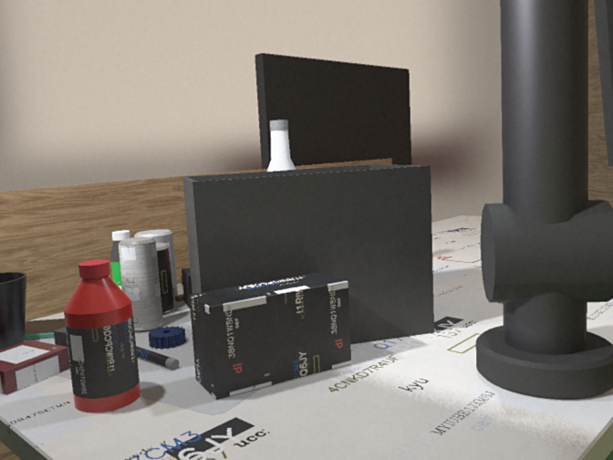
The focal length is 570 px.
<question>Is the separation between the box seen at (269, 332) and the camera under 30 in? Write 1 for yes and 0 for no.</question>
<answer>1</answer>
<question>What is the distance between the camera and the gear seen at (167, 338)?</question>
<answer>Roughly 29.0 in.</answer>
<question>whether the can seen at (141, 281) is farther from the viewer than pixel (7, 353)
Write 1 for yes and 0 for no.</question>
<answer>1</answer>
<question>Pick the nearer of pixel (579, 42) and pixel (166, 350).</question>
<answer>Pixel (579, 42).</answer>
<question>Report the depth value at pixel (151, 342).</question>
<answer>Roughly 29.3 in.</answer>
<question>Is the gap between the camera and pixel (435, 225) smaller than 30 in? Write 1 for yes and 0 for no.</question>
<answer>0</answer>
